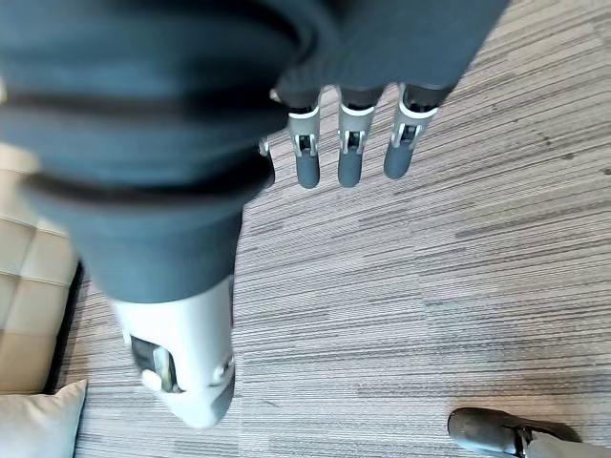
the spot at (555, 74) ↔ the spot at (434, 97) distance (m): 0.775
the spot at (395, 251) camera range (m): 0.662
farthest of the spot at (555, 74) and the spot at (434, 97): spot at (555, 74)
the spot at (381, 234) depth value (m): 0.690
lens-to-spot at (305, 144) distance (m): 0.146
range to the spot at (463, 390) (m): 0.538
depth of the spot at (347, 413) (m): 0.614
